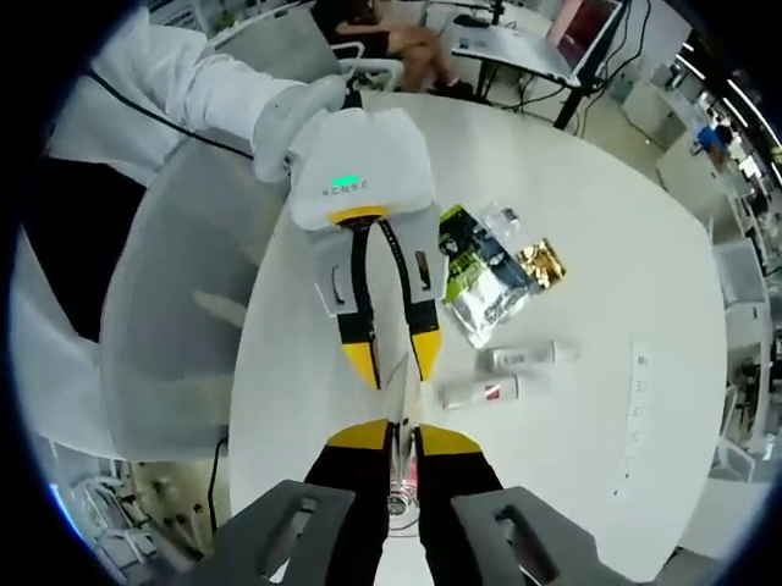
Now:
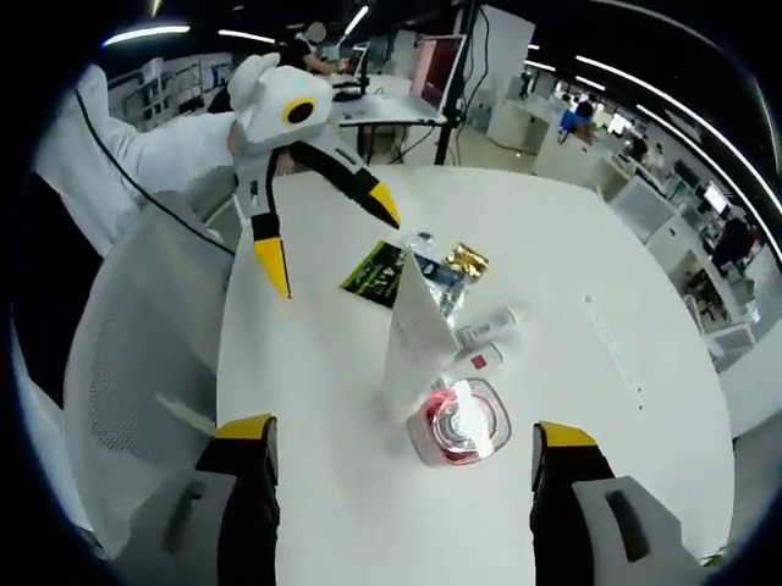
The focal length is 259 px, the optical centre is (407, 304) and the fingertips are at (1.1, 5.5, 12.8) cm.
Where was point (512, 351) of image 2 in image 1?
[535, 389]
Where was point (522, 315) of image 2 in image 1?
[565, 354]
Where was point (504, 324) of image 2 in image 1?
[540, 360]
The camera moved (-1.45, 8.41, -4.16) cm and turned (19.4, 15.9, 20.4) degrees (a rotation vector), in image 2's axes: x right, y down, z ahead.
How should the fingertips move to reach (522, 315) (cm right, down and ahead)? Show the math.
In image 1: (565, 354)
Lens distortion: large, but it mostly cancels out here
Without the rotation = (565, 354) rotated by (-19.4, -15.9, -20.4) degrees = (510, 393)
Disparity in y = 393 - 315 = 78 px
Pixels from centre = 393 - 304 = 89 px
Depth = (focal length * move down - pixels from centre * move ahead) / disparity = (259 * 8.41 - 89 * (-4.16)) / 78 = (2178.19 - (-370.24)) / 78 = 2548.43 / 78 = 32.7 cm
Right of the camera: about 15.6 cm
Down from the camera: about 1.5 cm
Offset = (right, down, depth) - fingertips = (15.6, 1.5, 32.7) - (1.1, 5.5, 12.8) = (14.5, -4.0, 19.9) cm
Would the fingertips close on that exact spot? no
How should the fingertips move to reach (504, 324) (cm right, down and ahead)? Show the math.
In image 1: (540, 360)
Lens distortion: large, but it mostly cancels out here
Without the rotation = (540, 360) rotated by (-19.4, -15.9, -20.4) degrees = (494, 409)
Disparity in y = 409 - 324 = 85 px
Pixels from centre = 409 - 304 = 105 px
Depth = (focal length * move down - pixels from centre * move ahead) / disparity = (259 * 8.41 - 105 * (-4.16)) / 85 = (2178.19 - (-436.8)) / 85 = 2614.99 / 85 = 30.8 cm
Right of the camera: about 12.1 cm
Down from the camera: about 2.5 cm
Offset = (right, down, depth) - fingertips = (12.1, 2.5, 30.8) - (1.1, 5.5, 12.8) = (11.0, -3.0, 18.0) cm
Would the fingertips close on that exact spot? no
